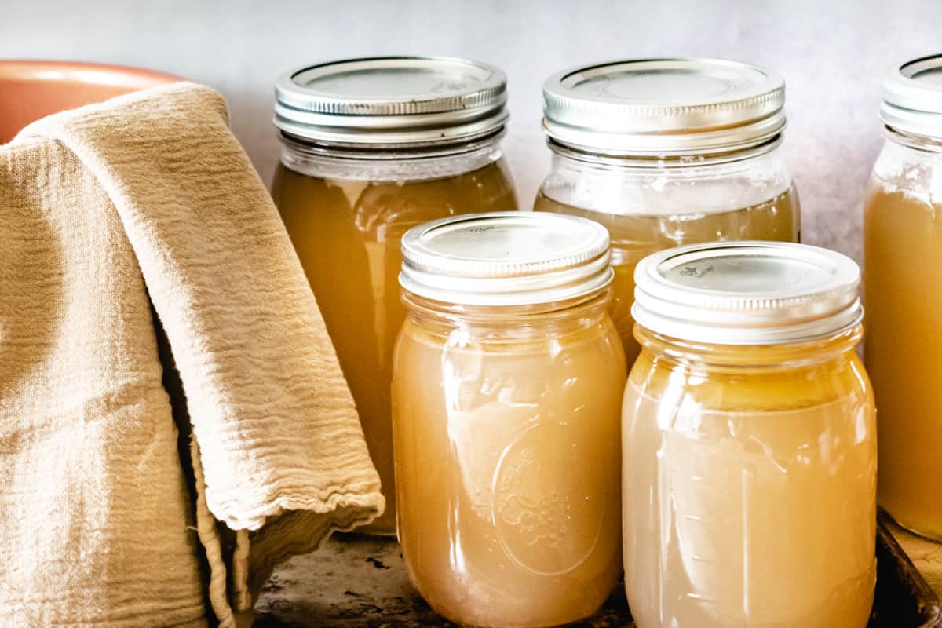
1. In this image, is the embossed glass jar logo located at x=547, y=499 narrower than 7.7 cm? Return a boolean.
True
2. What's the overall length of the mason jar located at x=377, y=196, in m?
0.181
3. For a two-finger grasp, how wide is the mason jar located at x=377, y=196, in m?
0.093
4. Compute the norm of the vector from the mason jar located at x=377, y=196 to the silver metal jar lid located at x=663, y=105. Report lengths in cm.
11.6
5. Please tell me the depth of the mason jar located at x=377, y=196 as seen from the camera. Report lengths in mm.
668
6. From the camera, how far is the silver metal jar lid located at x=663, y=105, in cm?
62.2
